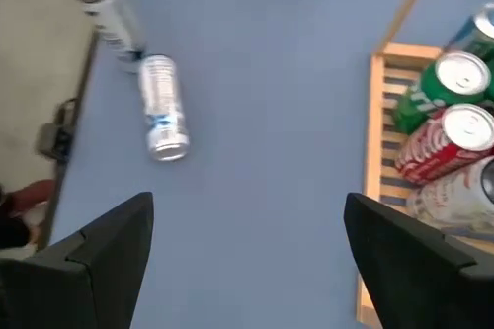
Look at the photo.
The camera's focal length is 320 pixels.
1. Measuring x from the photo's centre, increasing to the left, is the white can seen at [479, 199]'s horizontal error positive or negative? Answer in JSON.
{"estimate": "negative"}
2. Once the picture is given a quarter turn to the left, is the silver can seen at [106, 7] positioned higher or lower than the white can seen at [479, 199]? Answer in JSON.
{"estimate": "lower"}
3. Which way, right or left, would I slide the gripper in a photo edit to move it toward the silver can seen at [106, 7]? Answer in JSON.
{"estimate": "left"}
